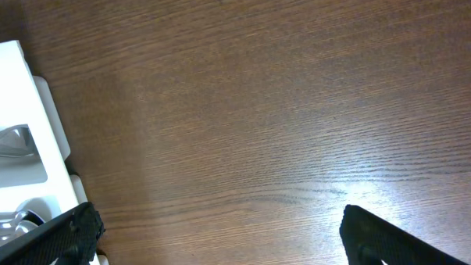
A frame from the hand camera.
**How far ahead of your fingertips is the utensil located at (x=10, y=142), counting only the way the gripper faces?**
15.3 cm

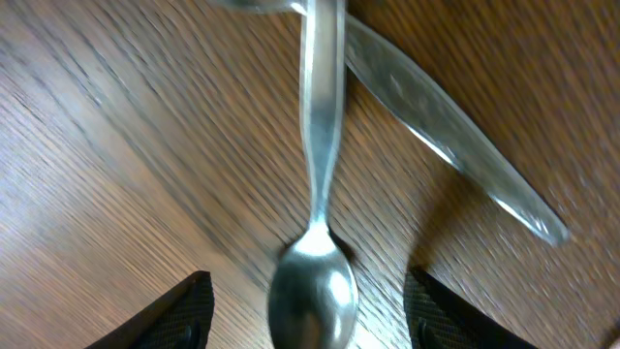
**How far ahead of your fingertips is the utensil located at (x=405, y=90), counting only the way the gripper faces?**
0.6 cm

